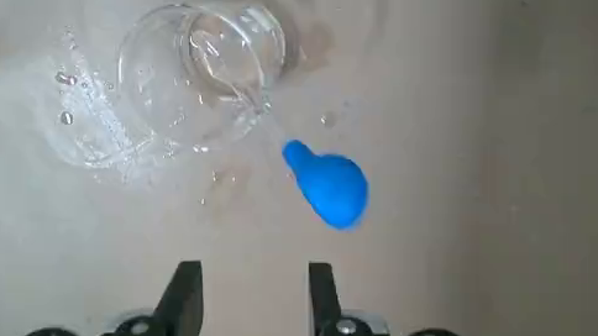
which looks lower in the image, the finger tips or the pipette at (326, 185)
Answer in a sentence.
The finger tips are lower in the image.
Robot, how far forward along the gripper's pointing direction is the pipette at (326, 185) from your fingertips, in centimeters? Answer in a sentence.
Only counting the approach direction, the pipette at (326, 185) is forward of the fingertip plane by 5.7 centimeters.
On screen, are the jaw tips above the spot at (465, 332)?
Yes.
